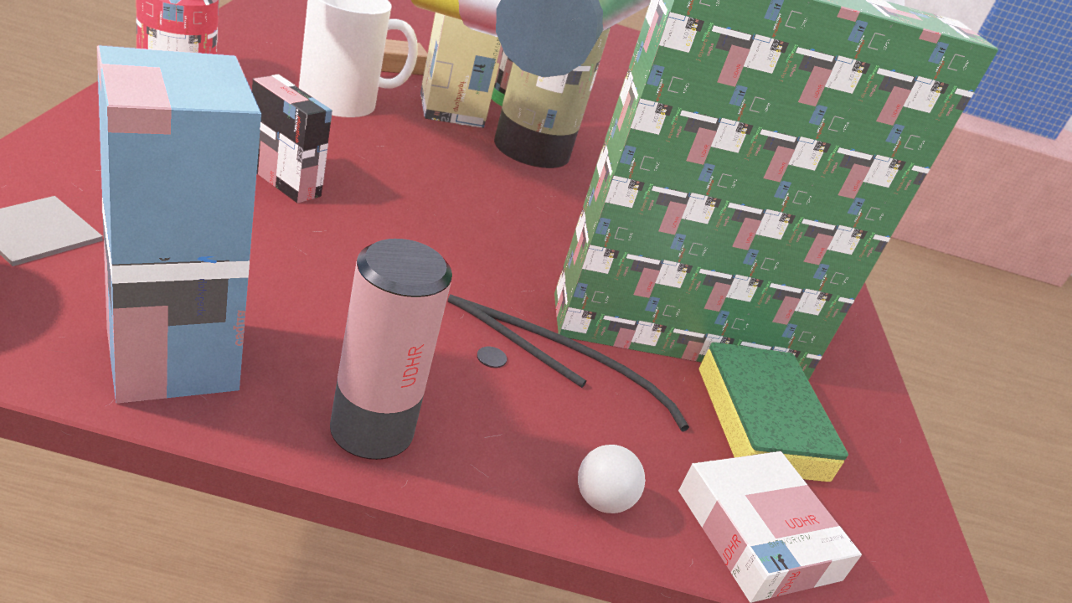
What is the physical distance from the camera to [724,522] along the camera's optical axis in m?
0.530

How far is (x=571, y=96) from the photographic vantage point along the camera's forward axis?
88.3 cm

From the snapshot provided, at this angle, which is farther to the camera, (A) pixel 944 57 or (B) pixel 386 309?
(A) pixel 944 57

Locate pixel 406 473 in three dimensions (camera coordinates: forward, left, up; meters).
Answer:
(0.525, 0.080, -0.106)

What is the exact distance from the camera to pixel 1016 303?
2834 millimetres

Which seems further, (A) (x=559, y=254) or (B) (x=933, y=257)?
(B) (x=933, y=257)

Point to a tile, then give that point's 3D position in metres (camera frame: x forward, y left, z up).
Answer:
[42,230], at (0.617, 0.358, 0.051)

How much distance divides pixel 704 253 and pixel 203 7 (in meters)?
0.526

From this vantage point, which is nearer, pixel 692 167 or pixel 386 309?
pixel 386 309

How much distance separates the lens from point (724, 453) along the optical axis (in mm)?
617

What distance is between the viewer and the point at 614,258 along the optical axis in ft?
2.099

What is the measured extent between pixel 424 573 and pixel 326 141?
0.886 meters

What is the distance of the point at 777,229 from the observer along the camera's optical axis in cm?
63.0

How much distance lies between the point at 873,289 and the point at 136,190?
254.3 centimetres

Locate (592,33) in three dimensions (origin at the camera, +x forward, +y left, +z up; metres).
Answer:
(0.607, -0.040, 0.191)

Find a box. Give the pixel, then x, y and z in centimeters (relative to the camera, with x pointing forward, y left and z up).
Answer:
(291, 137), at (71.6, 20.5, 13.8)

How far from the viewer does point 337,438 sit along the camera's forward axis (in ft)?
1.712

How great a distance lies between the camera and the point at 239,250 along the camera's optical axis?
482 mm

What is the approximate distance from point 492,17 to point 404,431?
1.058ft
